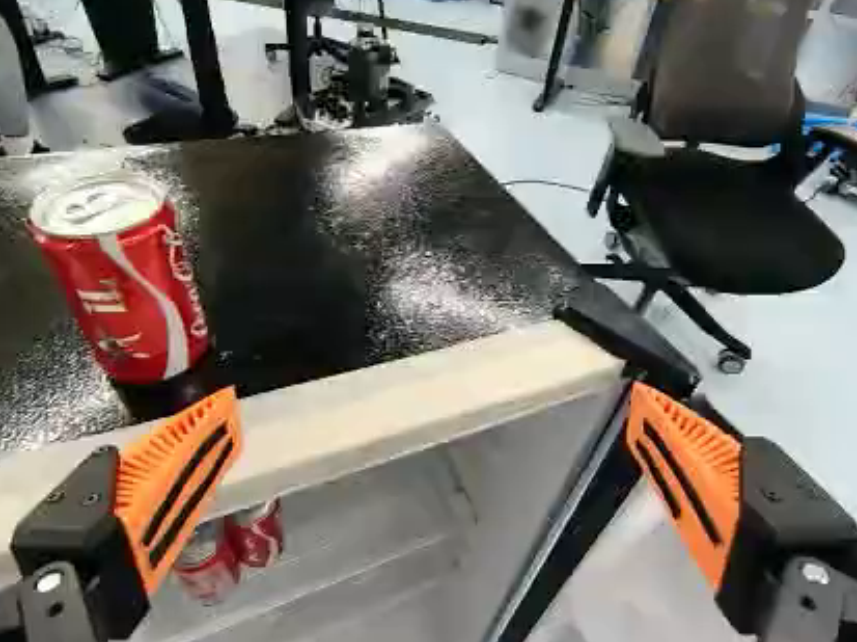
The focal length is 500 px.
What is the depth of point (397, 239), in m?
0.41
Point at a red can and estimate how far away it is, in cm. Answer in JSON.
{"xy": [108, 231], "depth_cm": 21.5}
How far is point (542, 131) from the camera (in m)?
2.74
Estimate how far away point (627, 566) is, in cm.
31.2
